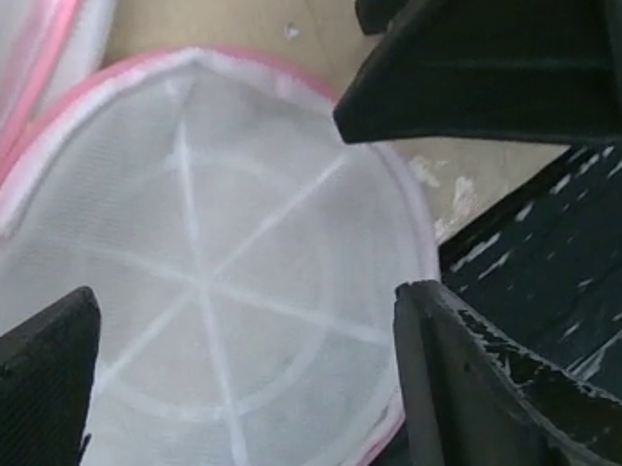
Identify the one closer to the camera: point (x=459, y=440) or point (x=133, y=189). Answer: point (x=459, y=440)
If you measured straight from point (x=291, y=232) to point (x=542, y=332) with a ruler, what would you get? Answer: 10.5 centimetres
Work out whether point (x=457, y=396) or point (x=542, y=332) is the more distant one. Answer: point (x=542, y=332)
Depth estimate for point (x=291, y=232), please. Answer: 27.6 centimetres
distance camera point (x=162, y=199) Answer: 26.2 centimetres
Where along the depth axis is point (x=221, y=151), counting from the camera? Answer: 26.4 centimetres
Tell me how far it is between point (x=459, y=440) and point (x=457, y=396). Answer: 0.6 centimetres
